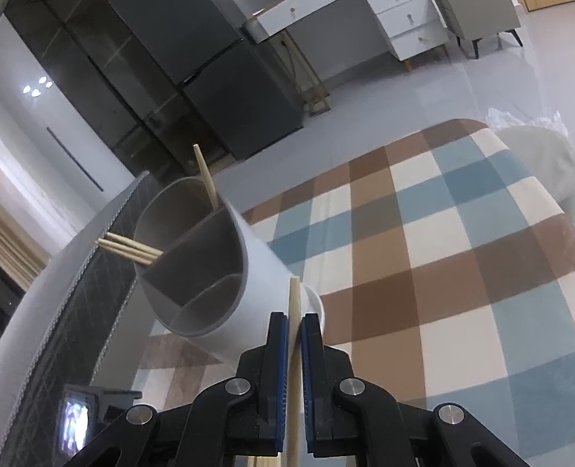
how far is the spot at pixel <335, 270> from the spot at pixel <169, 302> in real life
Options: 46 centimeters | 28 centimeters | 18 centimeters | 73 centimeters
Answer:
18 centimeters
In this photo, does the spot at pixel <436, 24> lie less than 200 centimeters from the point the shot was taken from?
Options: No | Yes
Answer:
Yes
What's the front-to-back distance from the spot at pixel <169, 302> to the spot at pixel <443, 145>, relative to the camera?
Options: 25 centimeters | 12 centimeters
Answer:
12 centimeters
